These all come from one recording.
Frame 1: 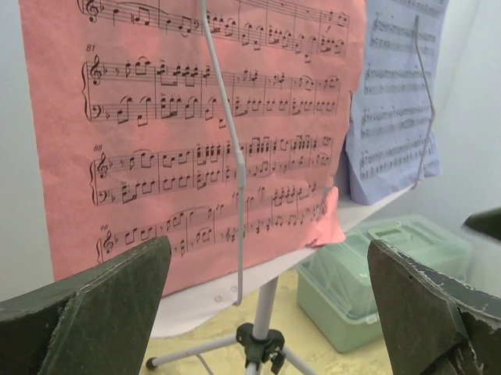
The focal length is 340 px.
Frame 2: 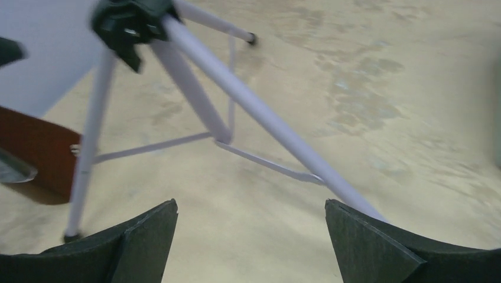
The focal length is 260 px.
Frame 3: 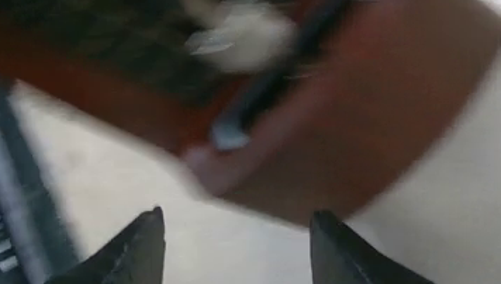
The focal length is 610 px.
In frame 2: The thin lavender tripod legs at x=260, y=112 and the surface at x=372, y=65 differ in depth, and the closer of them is the thin lavender tripod legs at x=260, y=112.
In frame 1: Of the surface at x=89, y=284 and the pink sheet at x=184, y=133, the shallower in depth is the surface at x=89, y=284.
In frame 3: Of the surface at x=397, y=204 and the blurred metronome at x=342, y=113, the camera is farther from the surface at x=397, y=204.
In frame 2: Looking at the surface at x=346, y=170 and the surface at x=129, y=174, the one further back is the surface at x=129, y=174.
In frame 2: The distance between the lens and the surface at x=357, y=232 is 10.4 cm.
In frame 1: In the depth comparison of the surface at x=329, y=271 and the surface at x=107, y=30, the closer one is the surface at x=107, y=30.
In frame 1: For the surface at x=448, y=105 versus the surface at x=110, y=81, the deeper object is the surface at x=448, y=105.
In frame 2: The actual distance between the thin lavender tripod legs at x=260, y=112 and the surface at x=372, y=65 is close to 28.4 cm.
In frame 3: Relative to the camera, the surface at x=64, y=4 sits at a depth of 10.6 cm.
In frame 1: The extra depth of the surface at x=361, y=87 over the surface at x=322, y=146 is 4.0 cm.
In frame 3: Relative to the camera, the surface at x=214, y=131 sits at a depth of 14.7 cm.
